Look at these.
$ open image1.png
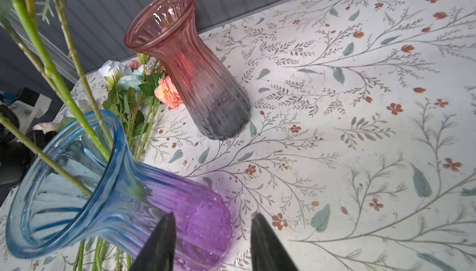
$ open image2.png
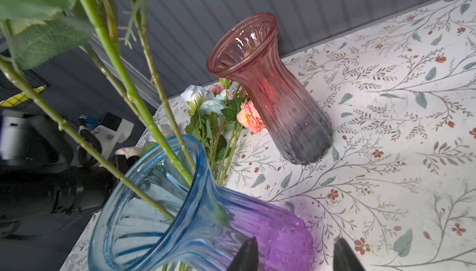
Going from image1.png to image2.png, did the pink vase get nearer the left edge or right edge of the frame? right edge
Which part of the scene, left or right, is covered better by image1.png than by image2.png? right
